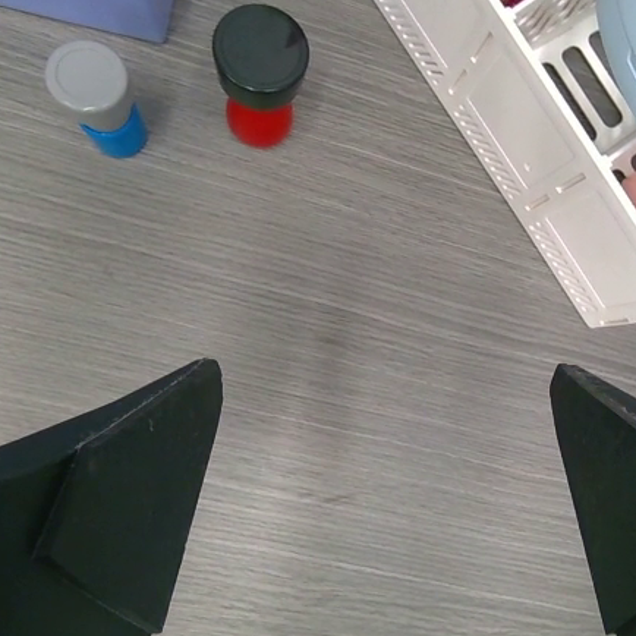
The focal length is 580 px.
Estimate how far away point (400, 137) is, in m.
0.337
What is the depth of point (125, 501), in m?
0.096
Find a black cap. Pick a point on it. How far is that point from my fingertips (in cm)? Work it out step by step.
Where the fingertips would meet: at (382, 373), depth ≈ 14.9 cm
Black cap: at (260, 41), depth ≈ 24.7 cm
Forward = object depth - fingertip depth = 24.7 - 14.9 = 9.8 cm
Right of the fingertips ≈ -5.5 cm
Down from the fingertips ≈ -13.2 cm
Distance = sqrt(forward^2 + right^2 + down^2) = sqrt(9.8^2 + (-5.5)^2 + (-13.2)^2) = 17.3 cm
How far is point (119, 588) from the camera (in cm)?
9.5
